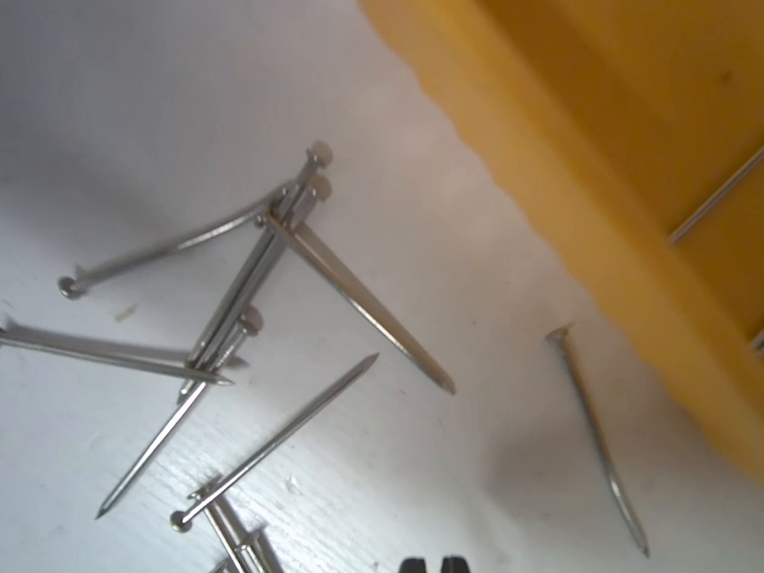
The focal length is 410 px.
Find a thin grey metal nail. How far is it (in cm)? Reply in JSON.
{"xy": [559, 337], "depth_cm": 12.8}
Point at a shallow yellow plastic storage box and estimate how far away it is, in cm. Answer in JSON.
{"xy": [612, 92], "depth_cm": 12.2}
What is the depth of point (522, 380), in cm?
12.9
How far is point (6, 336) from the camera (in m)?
0.123
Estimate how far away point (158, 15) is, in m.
0.120
